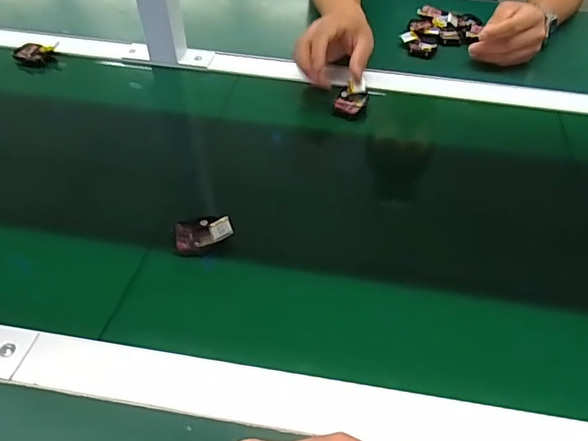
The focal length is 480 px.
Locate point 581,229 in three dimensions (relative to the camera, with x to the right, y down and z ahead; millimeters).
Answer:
(739, 22, 1207)

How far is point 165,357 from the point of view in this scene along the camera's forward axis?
42.9 cm

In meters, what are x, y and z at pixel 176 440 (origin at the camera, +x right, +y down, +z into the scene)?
(-0.077, 0.145, 0.324)

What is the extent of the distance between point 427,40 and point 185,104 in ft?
1.178

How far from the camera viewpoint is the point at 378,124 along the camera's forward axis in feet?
3.765

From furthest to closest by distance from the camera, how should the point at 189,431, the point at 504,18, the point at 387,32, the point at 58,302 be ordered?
the point at 387,32, the point at 504,18, the point at 58,302, the point at 189,431

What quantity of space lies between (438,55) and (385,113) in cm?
46.1

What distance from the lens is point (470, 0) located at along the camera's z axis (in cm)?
87.9

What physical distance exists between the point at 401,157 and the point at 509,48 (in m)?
0.518

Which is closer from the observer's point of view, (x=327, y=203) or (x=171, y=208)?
(x=327, y=203)

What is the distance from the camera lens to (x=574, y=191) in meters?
1.184

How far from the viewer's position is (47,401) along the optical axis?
343 millimetres

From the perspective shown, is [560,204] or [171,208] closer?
[171,208]

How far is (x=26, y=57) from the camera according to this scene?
2.135ft

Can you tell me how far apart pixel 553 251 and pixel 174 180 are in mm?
1014

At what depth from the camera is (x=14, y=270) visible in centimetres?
42.9

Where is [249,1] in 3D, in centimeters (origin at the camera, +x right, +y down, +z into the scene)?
(-7.5, -36.9, 81.8)

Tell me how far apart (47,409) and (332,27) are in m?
0.464

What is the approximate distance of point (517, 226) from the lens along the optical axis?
4.232 ft

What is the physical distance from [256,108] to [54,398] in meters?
0.403

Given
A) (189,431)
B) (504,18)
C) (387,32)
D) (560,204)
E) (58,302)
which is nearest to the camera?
(189,431)

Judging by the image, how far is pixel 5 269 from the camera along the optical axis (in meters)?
0.422
